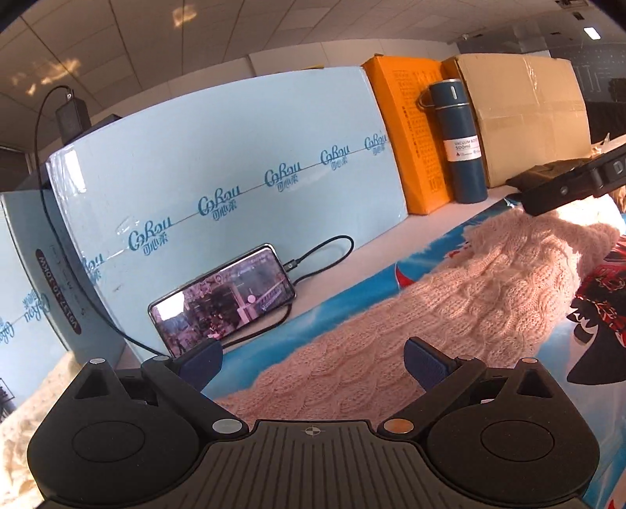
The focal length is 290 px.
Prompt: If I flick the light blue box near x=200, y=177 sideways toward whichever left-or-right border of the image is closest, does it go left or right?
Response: Left.

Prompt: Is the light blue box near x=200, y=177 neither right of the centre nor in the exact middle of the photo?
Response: Yes.

